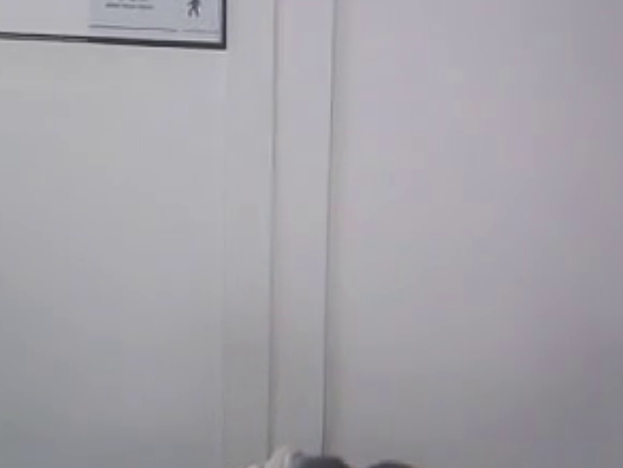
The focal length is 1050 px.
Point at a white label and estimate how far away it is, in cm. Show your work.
Location: (135, 5)
Endpoints: (91, 3), (221, 9)
Apparent span = sqrt((221 - 91)^2 + (9 - 3)^2) = 130 px
Real span: about 14.7 cm
Distance from the camera = focal length * real span / apparent span = 1050 * 14.7 / 130 = 118.7 cm
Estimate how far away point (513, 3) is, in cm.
108.2
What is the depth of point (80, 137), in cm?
120.4
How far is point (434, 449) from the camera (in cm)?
121.4
